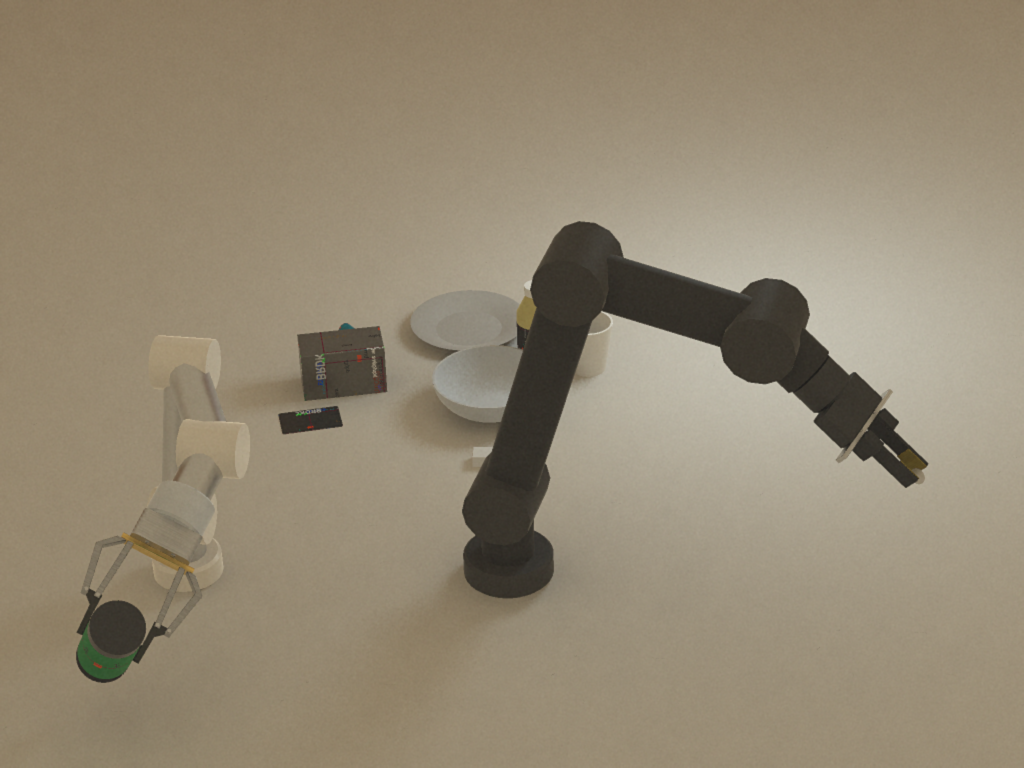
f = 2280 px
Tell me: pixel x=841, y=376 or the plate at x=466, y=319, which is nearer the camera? pixel x=841, y=376
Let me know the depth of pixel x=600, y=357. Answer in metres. 3.28 metres
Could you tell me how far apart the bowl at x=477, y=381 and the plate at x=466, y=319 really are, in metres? 0.19 metres
